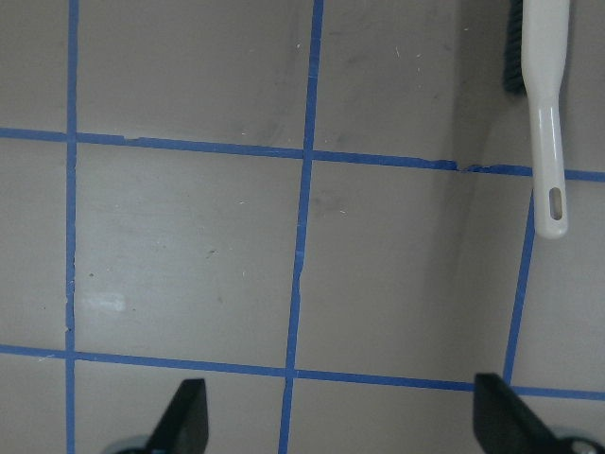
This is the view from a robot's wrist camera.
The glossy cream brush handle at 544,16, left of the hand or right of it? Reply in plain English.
The answer is right.

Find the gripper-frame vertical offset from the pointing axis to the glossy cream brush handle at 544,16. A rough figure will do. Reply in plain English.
A correction of 215 mm up.

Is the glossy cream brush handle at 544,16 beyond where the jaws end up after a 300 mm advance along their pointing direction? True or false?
False.

